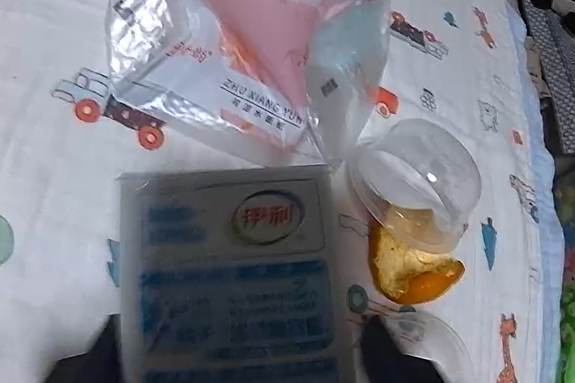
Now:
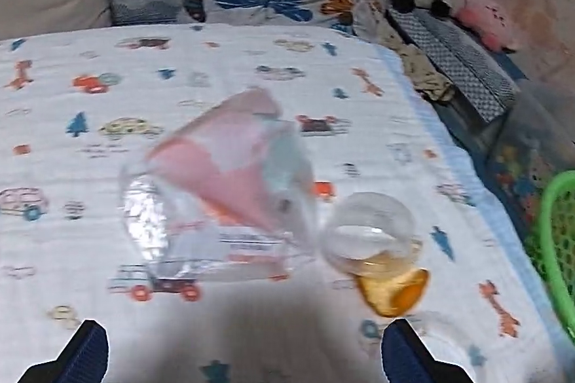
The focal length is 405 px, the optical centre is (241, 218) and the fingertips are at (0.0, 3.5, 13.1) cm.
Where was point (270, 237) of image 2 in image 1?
[289, 113]
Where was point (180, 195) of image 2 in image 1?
[197, 9]
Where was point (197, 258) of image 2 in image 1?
[179, 95]
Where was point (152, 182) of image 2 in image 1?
out of view
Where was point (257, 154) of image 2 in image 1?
[323, 5]
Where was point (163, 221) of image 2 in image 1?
[157, 29]
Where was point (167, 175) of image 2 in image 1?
out of view
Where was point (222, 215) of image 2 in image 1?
[241, 56]
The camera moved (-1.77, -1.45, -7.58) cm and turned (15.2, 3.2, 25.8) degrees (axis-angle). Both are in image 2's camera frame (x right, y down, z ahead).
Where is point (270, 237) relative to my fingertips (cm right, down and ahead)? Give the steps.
Same point in image 1: (289, 113)
Lens distortion: small
Corrected for the turn = (289, 113) rotated by (-15.2, -3.2, -25.8) degrees = (240, 214)
Parallax in x = 240 - 270 = -30 px
Pixels from centre = 240 - 241 = -1 px
Depth = (focal length × move right - pixels from centre × move ahead) / parallax = (405 × (-1.77) - (-1) × (-7.58)) / (-30) = (-716.85 - 7.58) / (-30) = -724.43 / (-30) = 24.1 cm
Right of the camera = (x - centre x) × depth / focal length = (270 - 241) × 24.1 / 405 = 1.7 cm
Down from the camera = (y - centre y) × depth / focal length = (237 - 218) × 24.1 / 405 = 1.1 cm
Offset = (right, down, depth) - fingertips = (1.7, 1.1, 24.1) - (0.0, 3.5, 13.1) = (1.7, -2.4, 11.0) cm
Between the fingers? no
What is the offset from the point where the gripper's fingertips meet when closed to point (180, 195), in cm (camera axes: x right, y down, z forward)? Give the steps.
Same point in image 1: (197, 9)
Lens distortion: too large to triangulate
Depth by eye ≈ 24.0 cm
Right of the camera = (x - centre x) × depth / focal length = (180 - 241) × 24.0 / 405 = -3.6 cm
Down from the camera = (y - centre y) × depth / focal length = (195 - 218) × 24.0 / 405 = -1.4 cm
Offset = (right, down, depth) - fingertips = (-3.6, -1.4, 24.0) - (0.0, 3.5, 13.1) = (-3.6, -4.9, 10.9) cm
Between the fingers? no
